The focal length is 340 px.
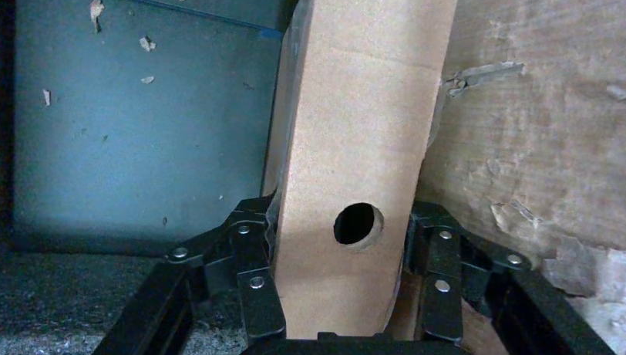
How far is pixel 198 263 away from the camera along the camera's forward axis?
4.04 inches

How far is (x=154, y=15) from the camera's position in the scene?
0.764ft

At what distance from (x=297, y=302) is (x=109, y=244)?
203mm

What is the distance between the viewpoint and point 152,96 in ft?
0.801

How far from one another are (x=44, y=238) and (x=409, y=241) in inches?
10.26

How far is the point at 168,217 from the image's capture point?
0.266m

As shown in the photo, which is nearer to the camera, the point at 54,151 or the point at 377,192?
the point at 377,192

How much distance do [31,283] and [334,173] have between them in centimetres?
20.3

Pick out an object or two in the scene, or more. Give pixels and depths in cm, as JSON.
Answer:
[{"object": "box", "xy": [352, 131], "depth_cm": 11.7}]

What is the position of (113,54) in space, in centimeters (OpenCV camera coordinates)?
(-13.7, -8.5, 23.2)

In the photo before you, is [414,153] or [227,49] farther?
[227,49]

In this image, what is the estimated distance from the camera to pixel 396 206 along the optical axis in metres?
0.125

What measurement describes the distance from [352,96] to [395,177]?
3.3cm

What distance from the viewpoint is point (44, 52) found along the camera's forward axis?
223mm

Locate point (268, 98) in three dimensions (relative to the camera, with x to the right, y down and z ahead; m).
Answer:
(-0.035, -0.062, 0.265)

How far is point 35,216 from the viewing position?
242 millimetres

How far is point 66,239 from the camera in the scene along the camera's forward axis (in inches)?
9.82

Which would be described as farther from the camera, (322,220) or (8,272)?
(8,272)
